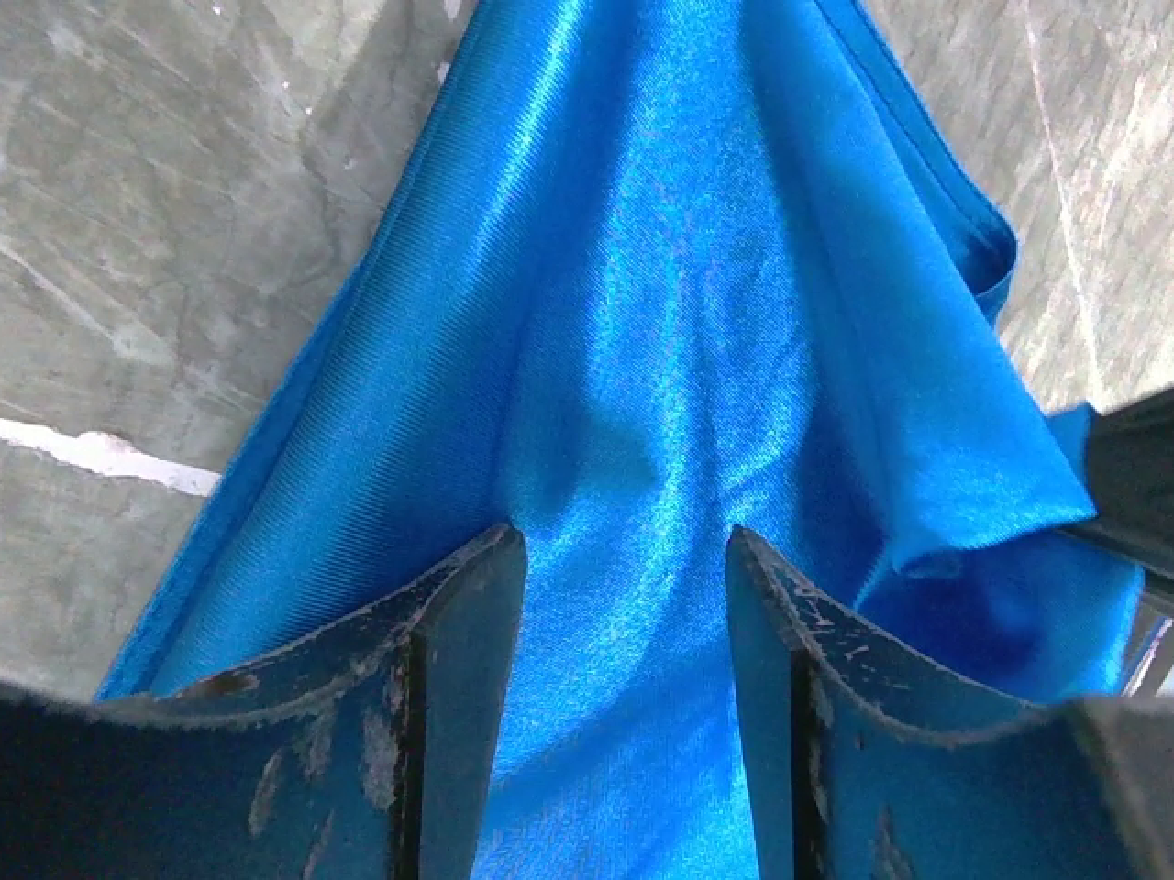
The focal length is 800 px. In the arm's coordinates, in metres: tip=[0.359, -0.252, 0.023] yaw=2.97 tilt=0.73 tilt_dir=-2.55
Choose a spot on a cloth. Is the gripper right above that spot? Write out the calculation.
Cloth: pixel (653, 343)
Going straight down, the gripper lands at: (592, 517)
Gap right in the image ~ 0.015 m
Gap up in the image ~ 0.033 m
Image right, in the arm's axes = (cos(yaw), sin(yaw)) = (cos(2.97), sin(2.97)) = (-0.985, 0.171)
Image up, in the arm's axes = (-sin(yaw), cos(yaw)) = (-0.171, -0.985)
Move = gap right * image right + gap up * image up = 0.015 * (-0.985, 0.171) + 0.033 * (-0.171, -0.985) = (-0.020, -0.030) m
Target = tip + move = (0.359, -0.252) + (-0.020, -0.030) = (0.339, -0.282) m
Length of the move = sqrt((-0.020)**2 + (-0.030)**2) = 0.036 m
Lined up (within 0.02 m)? 0.036 >= 0.02, so no
